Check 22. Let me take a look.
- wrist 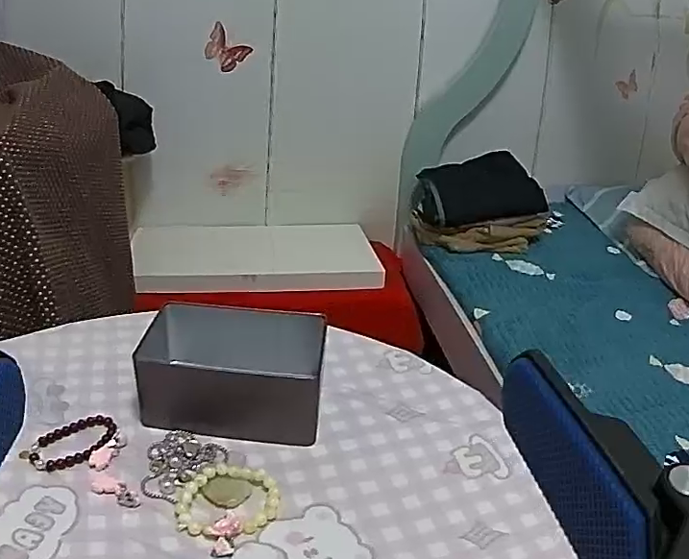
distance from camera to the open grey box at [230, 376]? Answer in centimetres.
43 centimetres.

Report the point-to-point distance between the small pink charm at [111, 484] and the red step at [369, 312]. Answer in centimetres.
106 centimetres.

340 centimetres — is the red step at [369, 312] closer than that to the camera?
Yes.

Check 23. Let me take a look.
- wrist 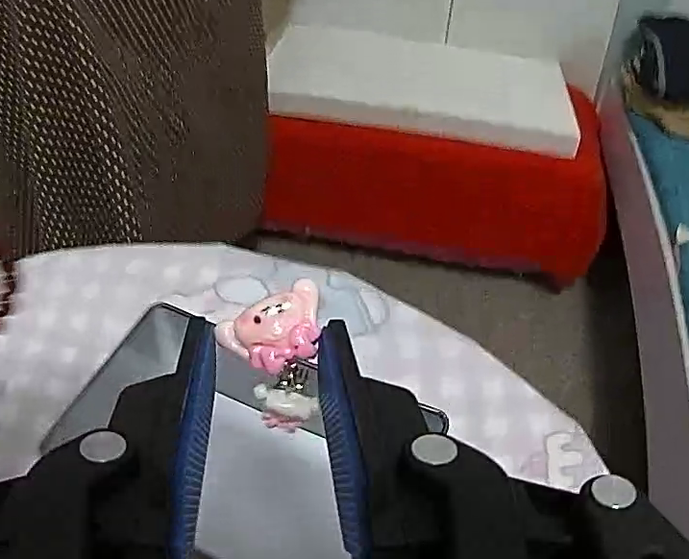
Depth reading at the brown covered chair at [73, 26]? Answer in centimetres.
52 centimetres.

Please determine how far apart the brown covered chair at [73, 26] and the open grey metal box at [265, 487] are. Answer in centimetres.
52 centimetres.

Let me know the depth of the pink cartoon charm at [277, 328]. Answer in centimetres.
13 centimetres.

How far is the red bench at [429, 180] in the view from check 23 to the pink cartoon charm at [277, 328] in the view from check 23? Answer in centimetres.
101 centimetres.

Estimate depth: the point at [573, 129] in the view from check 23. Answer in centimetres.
104 centimetres.

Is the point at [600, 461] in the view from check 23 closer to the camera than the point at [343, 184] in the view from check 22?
Yes.

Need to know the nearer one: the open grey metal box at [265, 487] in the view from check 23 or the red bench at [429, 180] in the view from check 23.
The open grey metal box.

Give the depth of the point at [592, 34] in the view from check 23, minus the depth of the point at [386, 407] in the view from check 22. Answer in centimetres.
65 centimetres.

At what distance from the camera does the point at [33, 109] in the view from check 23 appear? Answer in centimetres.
58 centimetres.

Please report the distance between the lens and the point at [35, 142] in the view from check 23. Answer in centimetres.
60 centimetres.

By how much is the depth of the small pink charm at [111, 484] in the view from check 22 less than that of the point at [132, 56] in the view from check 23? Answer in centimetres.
24 centimetres.

